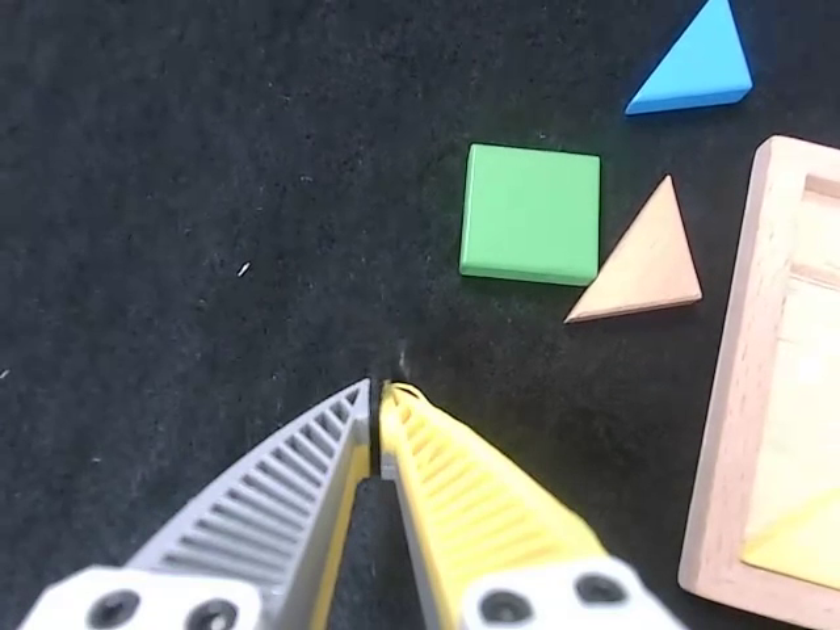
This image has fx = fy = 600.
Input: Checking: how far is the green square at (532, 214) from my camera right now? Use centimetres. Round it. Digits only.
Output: 15
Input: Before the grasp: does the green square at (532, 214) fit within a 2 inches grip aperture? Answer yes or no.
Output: yes
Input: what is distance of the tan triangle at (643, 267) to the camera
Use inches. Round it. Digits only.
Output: 6
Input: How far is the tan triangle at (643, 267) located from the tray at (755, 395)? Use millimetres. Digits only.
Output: 40
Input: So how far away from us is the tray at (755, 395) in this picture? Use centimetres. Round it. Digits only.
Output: 14
